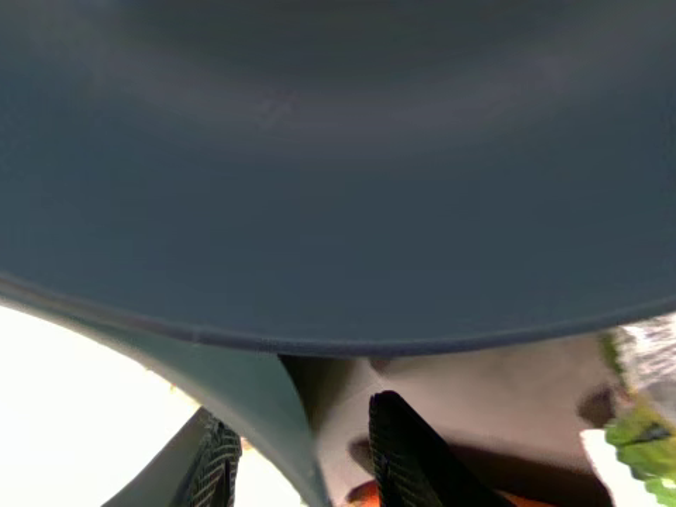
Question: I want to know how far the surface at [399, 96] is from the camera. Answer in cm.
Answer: The camera is 8 cm from the surface at [399, 96].

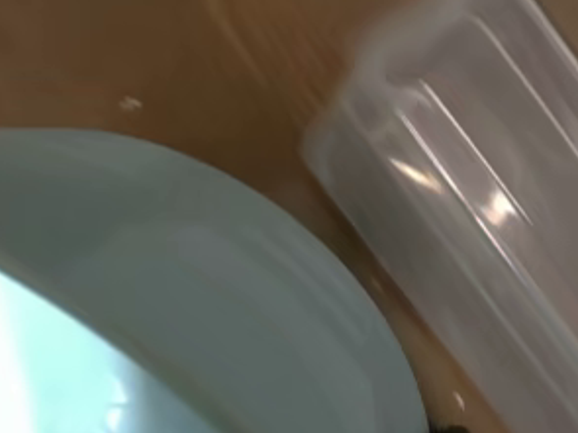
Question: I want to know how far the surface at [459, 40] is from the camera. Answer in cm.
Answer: The camera is 37 cm from the surface at [459, 40].

